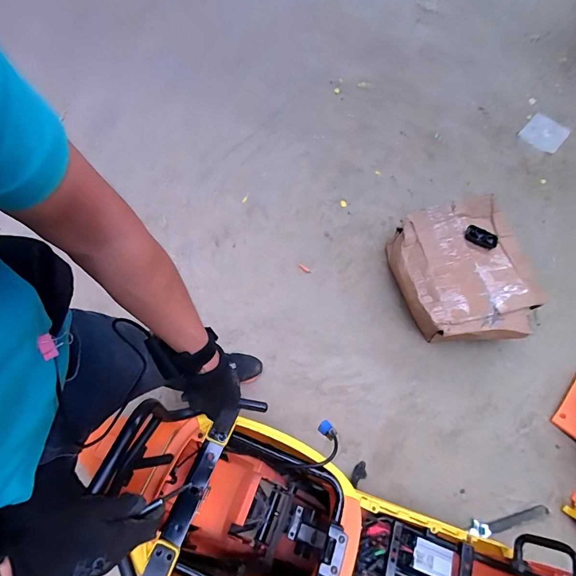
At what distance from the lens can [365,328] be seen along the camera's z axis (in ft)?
4.158

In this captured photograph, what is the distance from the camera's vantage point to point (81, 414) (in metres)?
0.447

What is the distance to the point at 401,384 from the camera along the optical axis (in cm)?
119.1

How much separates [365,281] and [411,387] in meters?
0.417

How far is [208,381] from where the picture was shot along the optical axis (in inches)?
18.40

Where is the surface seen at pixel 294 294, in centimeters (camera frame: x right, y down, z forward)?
(2.6, 2.4, 134.7)

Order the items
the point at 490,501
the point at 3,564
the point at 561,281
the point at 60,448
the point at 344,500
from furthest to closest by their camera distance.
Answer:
the point at 561,281 > the point at 490,501 > the point at 344,500 > the point at 60,448 > the point at 3,564

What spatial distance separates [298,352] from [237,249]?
1.636 ft

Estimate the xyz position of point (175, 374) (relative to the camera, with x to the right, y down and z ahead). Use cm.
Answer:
(-15.5, 11.9, 48.0)

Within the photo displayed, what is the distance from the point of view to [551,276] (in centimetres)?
135.6

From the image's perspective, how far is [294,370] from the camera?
1216 millimetres

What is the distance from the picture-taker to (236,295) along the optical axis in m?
1.363

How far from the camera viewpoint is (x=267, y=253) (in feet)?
4.692

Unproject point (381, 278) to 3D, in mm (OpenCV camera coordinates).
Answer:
(363, -36, 1337)

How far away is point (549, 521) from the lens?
1060 mm

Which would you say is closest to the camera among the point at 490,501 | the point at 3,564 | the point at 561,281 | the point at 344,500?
the point at 3,564

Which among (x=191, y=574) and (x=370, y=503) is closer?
(x=191, y=574)

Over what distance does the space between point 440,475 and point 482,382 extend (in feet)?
1.129

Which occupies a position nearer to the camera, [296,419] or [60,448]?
[60,448]

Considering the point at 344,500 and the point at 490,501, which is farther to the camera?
the point at 490,501

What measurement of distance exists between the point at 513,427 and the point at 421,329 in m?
0.444

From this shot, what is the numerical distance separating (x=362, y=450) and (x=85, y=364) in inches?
36.65

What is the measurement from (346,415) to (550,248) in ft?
3.501
